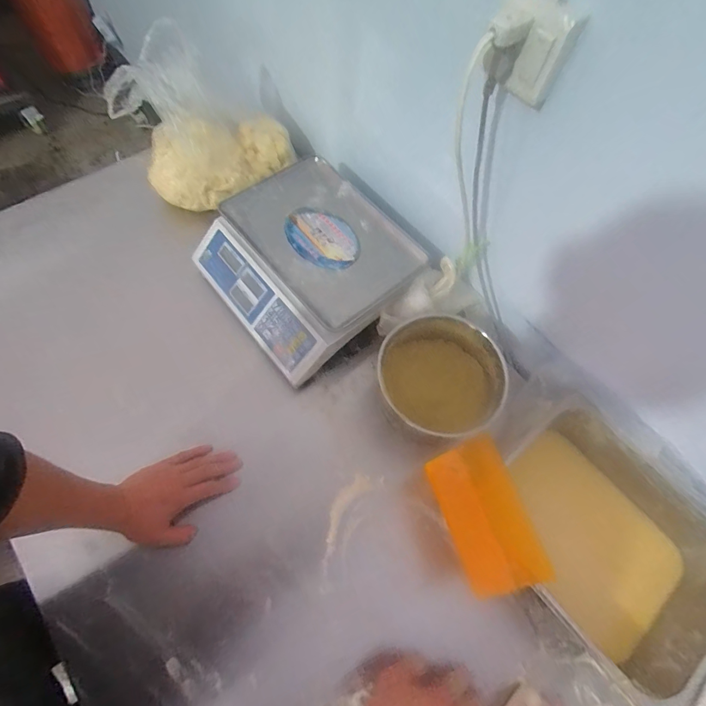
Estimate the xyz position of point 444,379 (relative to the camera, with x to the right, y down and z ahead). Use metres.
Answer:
(0.160, 0.044, 0.716)

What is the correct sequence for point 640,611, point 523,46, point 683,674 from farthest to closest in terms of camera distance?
point 640,611
point 683,674
point 523,46

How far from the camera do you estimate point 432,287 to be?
0.688 metres

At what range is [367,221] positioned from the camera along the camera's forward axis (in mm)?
742

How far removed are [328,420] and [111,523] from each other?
34.1 centimetres

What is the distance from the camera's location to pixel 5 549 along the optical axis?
0.797 meters

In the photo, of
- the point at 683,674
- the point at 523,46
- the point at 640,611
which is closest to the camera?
the point at 523,46

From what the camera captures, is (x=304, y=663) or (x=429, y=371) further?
(x=429, y=371)

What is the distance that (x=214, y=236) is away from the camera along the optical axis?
2.463ft

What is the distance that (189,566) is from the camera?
0.605 meters

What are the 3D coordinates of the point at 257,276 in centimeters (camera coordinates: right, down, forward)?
(-17.0, -13.8, 71.8)

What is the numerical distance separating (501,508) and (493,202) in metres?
0.438

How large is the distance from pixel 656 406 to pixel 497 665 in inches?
16.64

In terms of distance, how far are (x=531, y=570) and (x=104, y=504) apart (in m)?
0.555

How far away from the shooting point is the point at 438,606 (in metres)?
0.607

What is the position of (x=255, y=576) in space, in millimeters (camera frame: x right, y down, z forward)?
(-142, 324, 606)

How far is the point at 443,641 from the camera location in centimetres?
59.0

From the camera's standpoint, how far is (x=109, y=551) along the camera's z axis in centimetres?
60.2

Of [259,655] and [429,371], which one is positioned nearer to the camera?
[259,655]

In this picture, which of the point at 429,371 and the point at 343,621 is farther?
the point at 429,371

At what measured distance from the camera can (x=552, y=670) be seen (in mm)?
573

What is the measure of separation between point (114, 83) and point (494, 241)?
28.73 inches

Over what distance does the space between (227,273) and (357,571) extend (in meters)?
0.545
